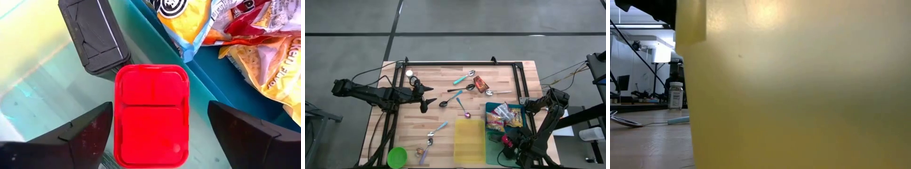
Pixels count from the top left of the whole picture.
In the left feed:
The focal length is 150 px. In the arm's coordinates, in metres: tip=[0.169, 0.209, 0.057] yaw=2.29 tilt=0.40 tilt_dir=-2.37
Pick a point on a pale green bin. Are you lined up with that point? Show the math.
Pale green bin: at (42, 94)
Spot straight below the gripper: (164, 109)
Offset right in the image ≈ -0.140 m
Offset up in the image ≈ 0.008 m
Image right, in the arm's axes = (cos(yaw), sin(yaw)) = (cos(2.29), sin(2.29)) = (-0.659, 0.752)
Image up, in the arm's axes = (-sin(yaw), cos(yaw)) = (-0.752, -0.659)
Move = offset right · image right + offset up · image up = -0.140 · (-0.659, 0.752) + 0.008 · (-0.752, -0.659) = (0.086, -0.111) m
Goal = tip + move = (0.169, 0.209) + (0.086, -0.111) = (0.255, 0.098) m
Length of the move = √(0.086² + (-0.111)²) = 0.140 m
Lined up (within 0.02 m)? 0.140 ≥ 0.02, so no
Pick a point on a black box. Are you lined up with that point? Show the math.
Black box: at (94, 38)
Spot straight below the gripper: (164, 109)
Offset right in the image ≈ -0.047 m
Offset up in the image ≈ 0.048 m
Image right, in the arm's axes = (cos(yaw), sin(yaw)) = (cos(2.29), sin(2.29)) = (-0.659, 0.752)
Image up, in the arm's axes = (-sin(yaw), cos(yaw)) = (-0.752, -0.659)
Move = offset right · image right + offset up · image up = -0.047 · (-0.659, 0.752) + 0.048 · (-0.752, -0.659) = (-0.005, -0.067) m
Goal = tip + move = (0.169, 0.209) + (-0.005, -0.067) = (0.164, 0.142) m
Length of the move = √((-0.005)² + (-0.067)²) = 0.067 m
Lined up (within 0.02 m)? 0.067 ≥ 0.02, so no
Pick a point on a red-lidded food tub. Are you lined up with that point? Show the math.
Red-lidded food tub: at (151, 115)
Spot straight below the gripper: (164, 109)
Offset right in the image ≈ -0.009 m
Offset up in the image ≈ -0.003 m
Image right, in the arm's axes = (cos(yaw), sin(yaw)) = (cos(2.29), sin(2.29)) = (-0.659, 0.752)
Image up, in the arm's axes = (-sin(yaw), cos(yaw)) = (-0.752, -0.659)
Move = offset right · image right + offset up · image up = -0.009 · (-0.659, 0.752) + (-0.003) · (-0.752, -0.659) = (0.008, -0.005) m
Goal = tip + move = (0.169, 0.209) + (0.008, -0.005) = (0.177, 0.204) m
Length of the move = √(0.008² + (-0.005)²) = 0.009 m
Lined up (within 0.02 m)? 0.009 < 0.02, so yes
